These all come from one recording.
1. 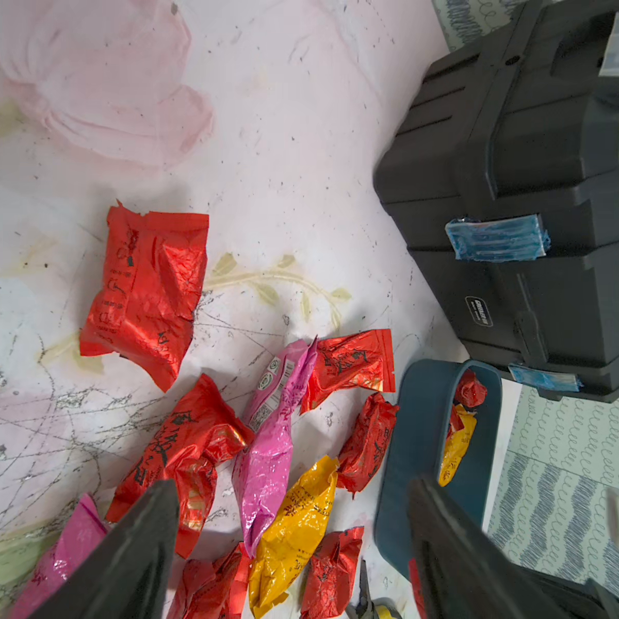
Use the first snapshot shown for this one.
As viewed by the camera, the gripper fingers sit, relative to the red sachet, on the right.
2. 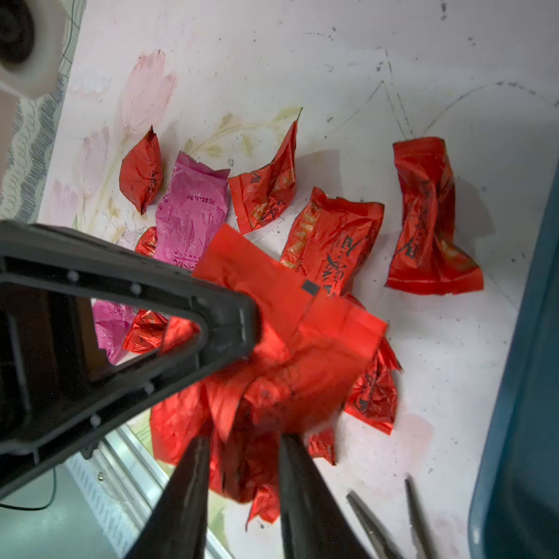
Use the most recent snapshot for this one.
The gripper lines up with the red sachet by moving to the right.
